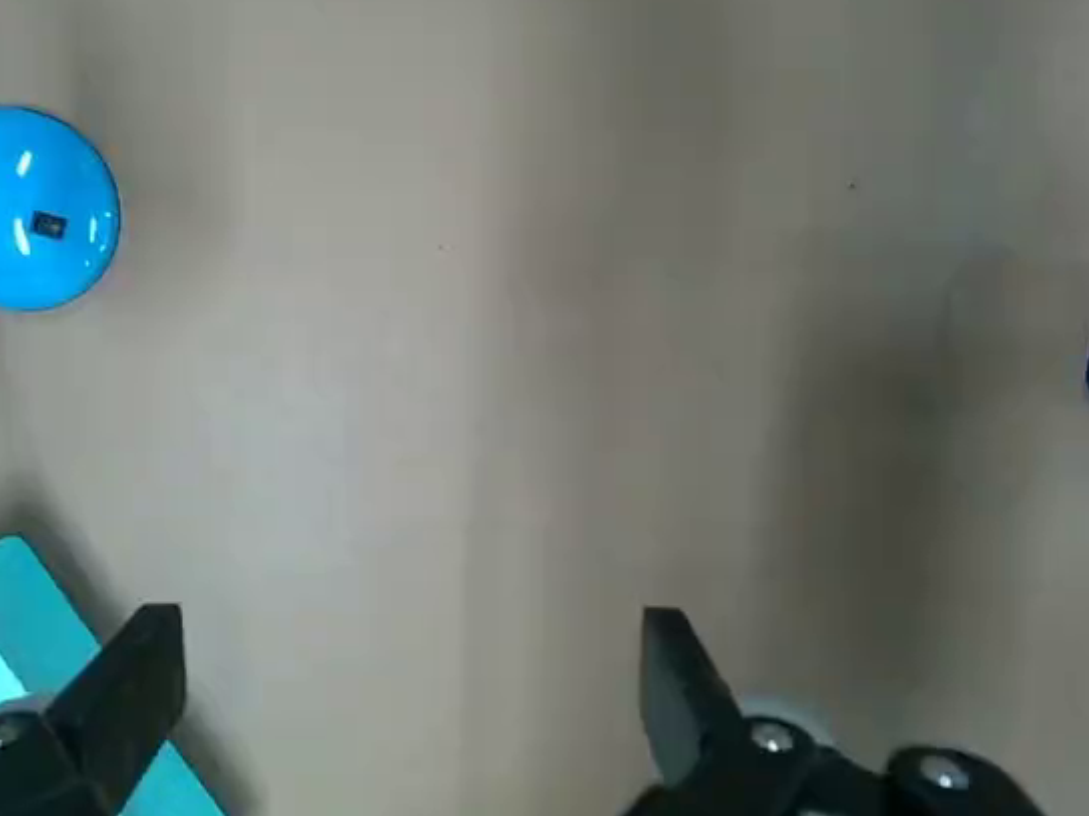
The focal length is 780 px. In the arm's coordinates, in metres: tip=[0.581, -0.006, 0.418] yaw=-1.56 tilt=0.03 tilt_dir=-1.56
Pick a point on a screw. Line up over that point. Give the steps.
Screw: pixel (939, 766)
Going straight down, the gripper lands at: (438, 362)
Offset right in the image ~ 0.062 m
Offset up in the image ~ 0.012 m (as if seen from straight overhead; perspective puts the point's pixel below the landing spot)
Image right, in the arm's axes = (cos(yaw), sin(yaw)) = (cos(-1.56), sin(-1.56)) = (0.011, -1.000)
Image up, in the arm's axes = (-sin(yaw), cos(yaw)) = (1.000, 0.011)
Move = offset right * image right + offset up * image up = 0.062 * (0.011, -1.000) + 0.012 * (1.000, 0.011) = (0.013, -0.062) m
New position = tip + move = (0.581, -0.006) + (0.013, -0.062) = (0.594, -0.068) m
Length of the move = sqrt(0.013**2 + (-0.062)**2) = 0.063 m
Lined up before moving (within 0.02 m)? 0.063 >= 0.02, so no
